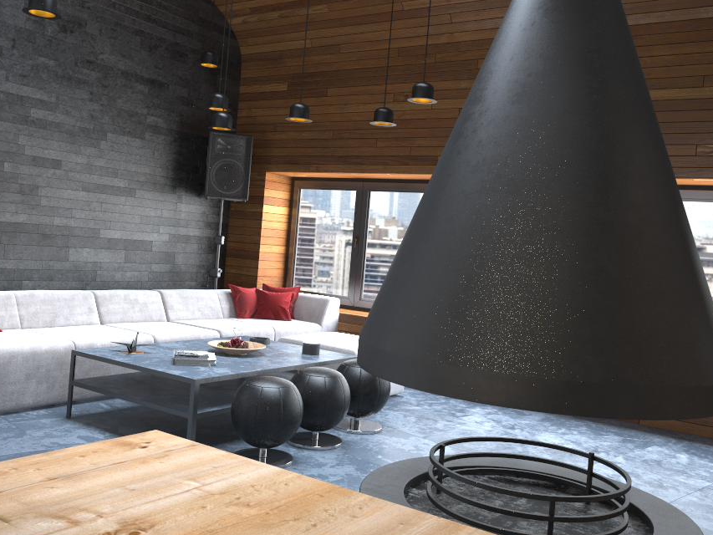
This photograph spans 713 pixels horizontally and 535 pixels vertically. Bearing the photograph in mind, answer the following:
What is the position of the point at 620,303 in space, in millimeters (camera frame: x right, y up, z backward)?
(700, -96, -1961)

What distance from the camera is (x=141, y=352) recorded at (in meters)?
4.81

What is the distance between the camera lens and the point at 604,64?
2193mm

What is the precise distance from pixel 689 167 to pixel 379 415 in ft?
10.0

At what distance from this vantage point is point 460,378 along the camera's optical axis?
6.51 ft

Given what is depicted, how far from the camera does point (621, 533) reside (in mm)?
2376

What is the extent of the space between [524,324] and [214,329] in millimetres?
4585

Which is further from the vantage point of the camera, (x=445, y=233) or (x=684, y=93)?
(x=684, y=93)

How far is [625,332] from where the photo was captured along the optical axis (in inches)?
76.3

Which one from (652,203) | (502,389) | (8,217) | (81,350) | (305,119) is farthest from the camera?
(8,217)

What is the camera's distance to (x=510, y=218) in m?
2.07

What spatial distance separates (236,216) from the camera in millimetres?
8402

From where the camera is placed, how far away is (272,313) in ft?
23.8

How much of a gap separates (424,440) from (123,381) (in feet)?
6.50

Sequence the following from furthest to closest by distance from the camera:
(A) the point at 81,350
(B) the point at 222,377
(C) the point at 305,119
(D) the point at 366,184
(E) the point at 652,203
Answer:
1. (D) the point at 366,184
2. (C) the point at 305,119
3. (A) the point at 81,350
4. (B) the point at 222,377
5. (E) the point at 652,203

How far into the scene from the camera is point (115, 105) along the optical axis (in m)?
7.08

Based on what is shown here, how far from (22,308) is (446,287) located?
14.2 ft

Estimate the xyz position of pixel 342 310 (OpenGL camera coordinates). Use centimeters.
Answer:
(-15, -45, -783)

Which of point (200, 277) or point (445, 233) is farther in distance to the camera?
point (200, 277)

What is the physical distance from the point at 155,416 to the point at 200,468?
11.4ft

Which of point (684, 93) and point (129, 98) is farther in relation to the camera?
point (129, 98)

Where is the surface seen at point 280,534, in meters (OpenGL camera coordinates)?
(-0.13, -0.47, -1.31)

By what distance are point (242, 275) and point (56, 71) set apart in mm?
2901
